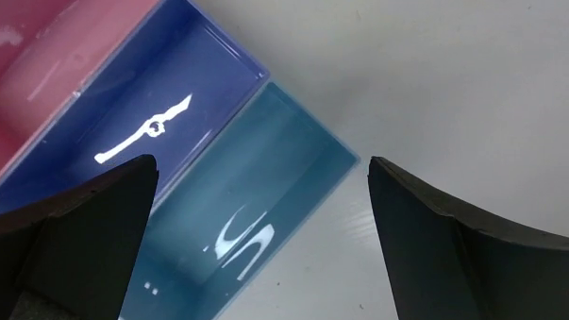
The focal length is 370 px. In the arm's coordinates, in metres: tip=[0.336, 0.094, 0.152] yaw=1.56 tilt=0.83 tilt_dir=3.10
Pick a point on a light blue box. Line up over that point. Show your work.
Light blue box: at (239, 207)
Going straight down, the gripper lands at: (262, 136)
Gap right in the image ~ -0.018 m
Gap up in the image ~ -0.055 m
Image right, in the arm's axes = (cos(yaw), sin(yaw)) = (cos(1.56), sin(1.56)) = (0.011, 1.000)
Image up, in the arm's axes = (-sin(yaw), cos(yaw)) = (-1.000, 0.011)
Move = gap right * image right + gap up * image up = -0.018 * (0.011, 1.000) + (-0.055) * (-1.000, 0.011) = (0.055, -0.019) m
Target = tip + move = (0.336, 0.094) + (0.055, -0.019) = (0.391, 0.075) m
Distance to move = sqrt(0.055**2 + (-0.019)**2) = 0.058 m
Already lined up (within 0.02 m)? 0.058 >= 0.02, so no
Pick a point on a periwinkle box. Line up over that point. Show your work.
Periwinkle box: at (134, 110)
Going straight down, the gripper lands at: (262, 136)
Gap right in the image ~ -0.096 m
Gap up in the image ~ 0.020 m
Image right, in the arm's axes = (cos(yaw), sin(yaw)) = (cos(1.56), sin(1.56)) = (0.011, 1.000)
Image up, in the arm's axes = (-sin(yaw), cos(yaw)) = (-1.000, 0.011)
Move = gap right * image right + gap up * image up = -0.096 * (0.011, 1.000) + 0.020 * (-1.000, 0.011) = (-0.021, -0.096) m
Target = tip + move = (0.336, 0.094) + (-0.021, -0.096) = (0.315, -0.002) m
Distance to move = sqrt((-0.021)**2 + (-0.096)**2) = 0.098 m
Already lined up (within 0.02 m)? 0.098 >= 0.02, so no
